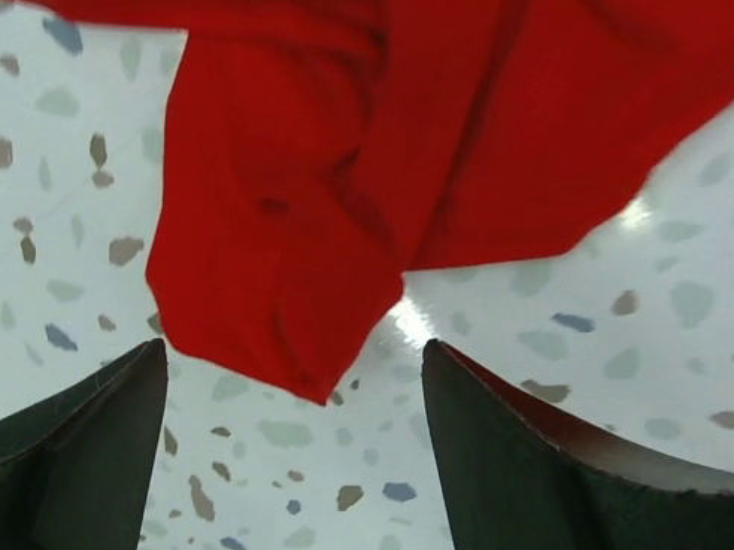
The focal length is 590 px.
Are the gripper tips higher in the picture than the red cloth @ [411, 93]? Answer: no
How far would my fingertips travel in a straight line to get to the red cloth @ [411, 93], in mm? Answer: 112
